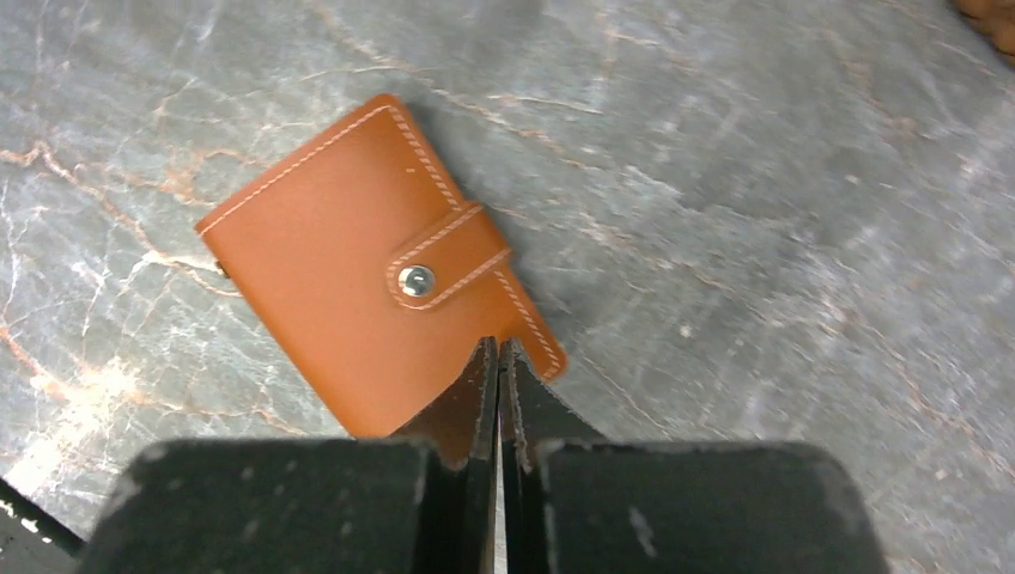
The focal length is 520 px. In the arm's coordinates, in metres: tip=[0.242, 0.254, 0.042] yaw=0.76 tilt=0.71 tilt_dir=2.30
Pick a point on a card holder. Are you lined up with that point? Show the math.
Card holder: at (364, 257)
Going straight down, the gripper lands at: (498, 330)
Offset right in the image ~ -0.041 m
Offset up in the image ~ 0.024 m
Image right, in the arm's axes = (cos(yaw), sin(yaw)) = (cos(0.76), sin(0.76)) = (0.725, 0.689)
Image up, in the arm's axes = (-sin(yaw), cos(yaw)) = (-0.689, 0.725)
Move = offset right * image right + offset up * image up = -0.041 * (0.725, 0.689) + 0.024 * (-0.689, 0.725) = (-0.046, -0.011) m
New position = tip + move = (0.242, 0.254) + (-0.046, -0.011) = (0.196, 0.243) m
Length of the move = sqrt((-0.046)**2 + (-0.011)**2) = 0.047 m
Lined up (within 0.02 m)? 0.047 >= 0.02, so no
